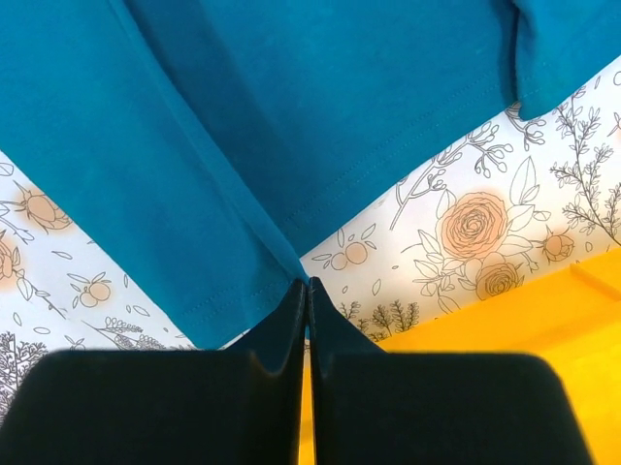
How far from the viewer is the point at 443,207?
198mm

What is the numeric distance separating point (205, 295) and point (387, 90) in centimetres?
12.9

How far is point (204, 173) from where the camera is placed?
0.168 meters

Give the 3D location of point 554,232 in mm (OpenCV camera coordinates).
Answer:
(137, -2, 212)

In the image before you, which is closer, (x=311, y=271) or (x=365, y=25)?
(x=365, y=25)

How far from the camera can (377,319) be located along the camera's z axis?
0.710ft

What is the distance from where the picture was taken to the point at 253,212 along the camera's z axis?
0.543 ft

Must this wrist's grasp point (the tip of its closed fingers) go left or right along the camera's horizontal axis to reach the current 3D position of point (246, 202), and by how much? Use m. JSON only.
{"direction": "left", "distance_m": 0.027}

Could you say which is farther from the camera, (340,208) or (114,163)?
(340,208)

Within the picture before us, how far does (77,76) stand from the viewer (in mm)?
149

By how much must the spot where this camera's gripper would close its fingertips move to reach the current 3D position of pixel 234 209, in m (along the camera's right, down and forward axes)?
(-0.033, -0.031, 0.021)

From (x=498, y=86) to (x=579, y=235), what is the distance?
4.09 inches

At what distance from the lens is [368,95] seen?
6.67 inches

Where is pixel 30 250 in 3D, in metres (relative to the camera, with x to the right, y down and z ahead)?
(-0.131, 0.006, 0.176)

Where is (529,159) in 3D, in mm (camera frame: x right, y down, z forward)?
(112, -40, 194)

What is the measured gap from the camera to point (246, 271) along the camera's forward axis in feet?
0.591

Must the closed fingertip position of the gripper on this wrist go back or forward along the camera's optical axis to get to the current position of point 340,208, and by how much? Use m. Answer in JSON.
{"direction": "forward", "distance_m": 0.037}

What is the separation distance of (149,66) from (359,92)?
8.8 centimetres

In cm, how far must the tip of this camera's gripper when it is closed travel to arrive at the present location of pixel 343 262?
5.5

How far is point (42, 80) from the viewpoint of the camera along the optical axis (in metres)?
0.148

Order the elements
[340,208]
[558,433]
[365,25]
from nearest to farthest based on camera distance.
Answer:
[558,433]
[365,25]
[340,208]

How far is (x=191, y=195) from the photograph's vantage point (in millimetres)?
171

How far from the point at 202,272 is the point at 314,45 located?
11.4cm

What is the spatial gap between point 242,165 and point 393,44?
8.4cm

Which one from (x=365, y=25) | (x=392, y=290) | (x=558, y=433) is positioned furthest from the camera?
(x=392, y=290)

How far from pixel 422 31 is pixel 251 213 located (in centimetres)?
10.8

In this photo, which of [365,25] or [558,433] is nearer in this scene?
[558,433]
